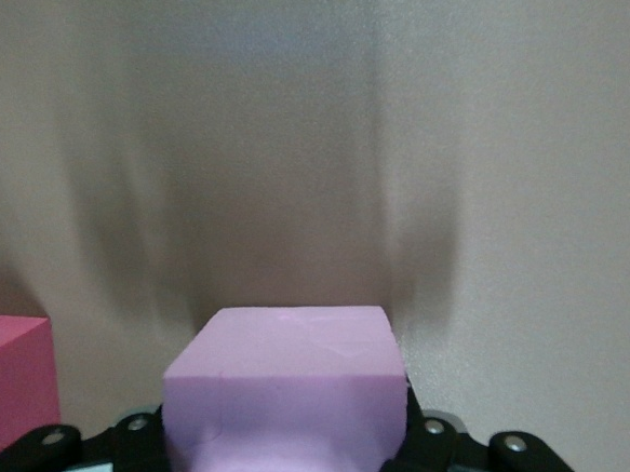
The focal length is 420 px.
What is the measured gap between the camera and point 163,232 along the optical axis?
16.3 centimetres

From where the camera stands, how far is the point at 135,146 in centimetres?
15.7

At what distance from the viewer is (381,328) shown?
0.13 meters

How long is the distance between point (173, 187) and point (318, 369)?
0.09 meters

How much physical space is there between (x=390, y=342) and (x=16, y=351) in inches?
5.51

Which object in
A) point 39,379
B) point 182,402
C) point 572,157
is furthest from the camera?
point 39,379

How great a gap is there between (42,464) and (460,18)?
0.17 m

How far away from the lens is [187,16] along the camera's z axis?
14.6 centimetres

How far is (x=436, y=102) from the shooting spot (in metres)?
0.14

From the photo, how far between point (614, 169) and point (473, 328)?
76mm

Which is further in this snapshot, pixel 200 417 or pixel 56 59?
pixel 56 59

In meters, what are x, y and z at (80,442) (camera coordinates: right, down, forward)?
(-0.060, 0.053, 0.108)

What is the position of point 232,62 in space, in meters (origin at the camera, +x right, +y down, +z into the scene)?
(-0.029, -0.061, 0.148)

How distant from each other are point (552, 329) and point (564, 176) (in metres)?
0.06

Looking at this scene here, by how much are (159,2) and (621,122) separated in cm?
16.6

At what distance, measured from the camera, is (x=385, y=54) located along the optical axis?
144 millimetres

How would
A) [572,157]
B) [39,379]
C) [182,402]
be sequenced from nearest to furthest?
[182,402]
[572,157]
[39,379]

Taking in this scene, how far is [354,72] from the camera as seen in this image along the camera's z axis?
0.478 ft

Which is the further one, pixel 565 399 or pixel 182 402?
pixel 565 399

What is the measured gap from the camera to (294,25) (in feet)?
0.47

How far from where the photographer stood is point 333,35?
14.4 centimetres

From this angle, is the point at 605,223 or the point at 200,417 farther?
the point at 605,223

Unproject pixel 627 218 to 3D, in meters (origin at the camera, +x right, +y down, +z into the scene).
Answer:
(0.114, -0.006, 0.148)
